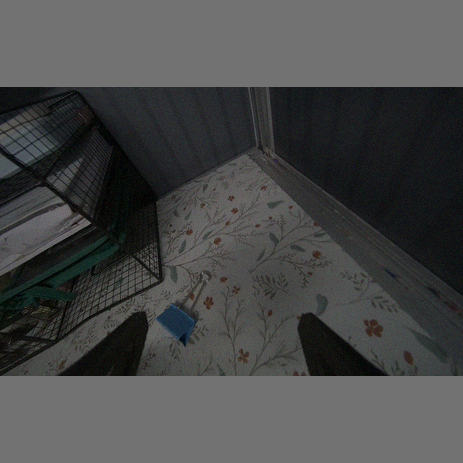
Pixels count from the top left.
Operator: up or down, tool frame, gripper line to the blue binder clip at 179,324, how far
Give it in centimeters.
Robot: 12.5 down
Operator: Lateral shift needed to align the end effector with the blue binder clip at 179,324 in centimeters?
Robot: 6.4 to the left
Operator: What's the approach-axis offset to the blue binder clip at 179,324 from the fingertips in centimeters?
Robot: 8.4
